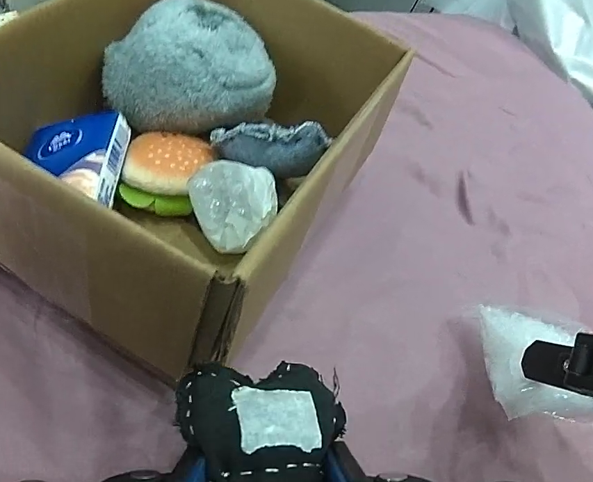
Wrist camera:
Prompt: The surface at <174, 215>: less than 20 inches from camera? True or false?
Response: True

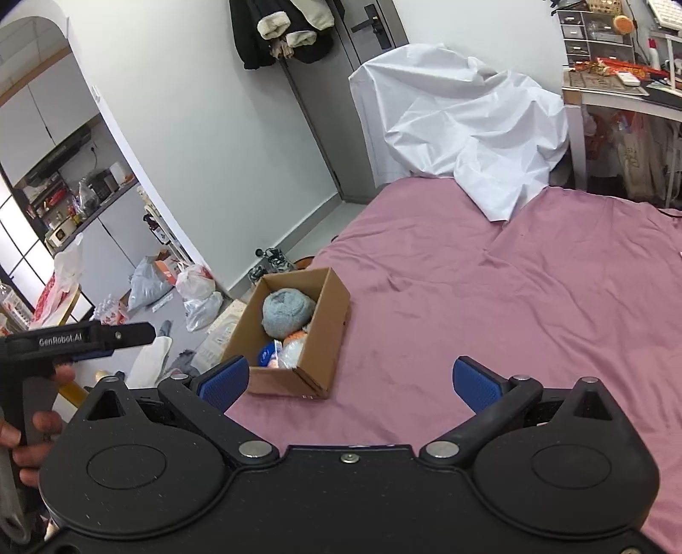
Prompt: The surface at <117, 160>: less than 40 inches from camera? True or false?
Response: False

